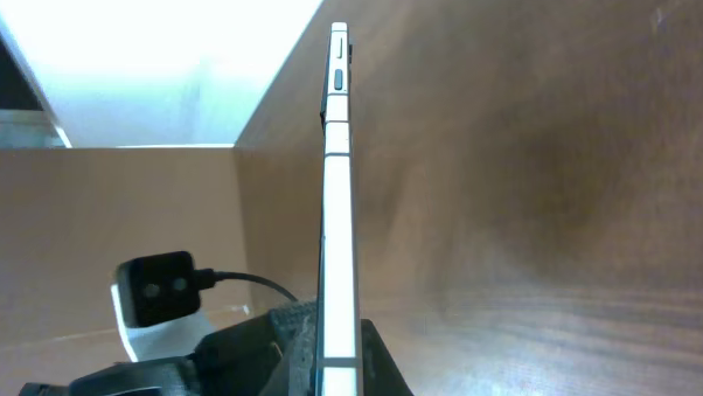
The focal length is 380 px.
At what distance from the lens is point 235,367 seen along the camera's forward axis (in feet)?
0.790

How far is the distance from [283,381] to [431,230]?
0.290 meters

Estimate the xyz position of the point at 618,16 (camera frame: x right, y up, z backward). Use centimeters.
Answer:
(14.2, 9.6, -20.2)

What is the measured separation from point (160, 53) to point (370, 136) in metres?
0.366

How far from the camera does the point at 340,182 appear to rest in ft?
0.324

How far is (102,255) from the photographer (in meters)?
0.819

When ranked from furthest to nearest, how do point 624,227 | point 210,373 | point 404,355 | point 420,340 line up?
point 404,355 → point 420,340 → point 210,373 → point 624,227

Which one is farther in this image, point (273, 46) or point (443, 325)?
point (273, 46)

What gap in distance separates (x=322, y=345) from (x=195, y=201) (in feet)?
3.084

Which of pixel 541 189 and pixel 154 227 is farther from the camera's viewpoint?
pixel 154 227

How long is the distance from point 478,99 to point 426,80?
0.210 ft

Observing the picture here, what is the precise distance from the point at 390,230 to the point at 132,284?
242 millimetres

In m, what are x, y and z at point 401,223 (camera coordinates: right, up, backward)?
(0.049, -0.026, -0.380)

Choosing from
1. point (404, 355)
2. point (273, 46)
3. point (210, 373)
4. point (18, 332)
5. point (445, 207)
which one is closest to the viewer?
point (210, 373)

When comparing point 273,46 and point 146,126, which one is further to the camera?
point 146,126

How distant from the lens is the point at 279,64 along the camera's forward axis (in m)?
0.637

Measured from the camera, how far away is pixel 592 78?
0.705 ft

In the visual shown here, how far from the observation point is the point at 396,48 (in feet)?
1.214

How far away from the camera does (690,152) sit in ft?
0.588

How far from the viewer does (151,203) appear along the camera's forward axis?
88.5 centimetres

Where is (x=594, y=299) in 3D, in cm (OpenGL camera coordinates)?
(14.1, -5.9, -22.0)

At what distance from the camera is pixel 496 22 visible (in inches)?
10.55

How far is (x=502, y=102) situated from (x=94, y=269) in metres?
0.884
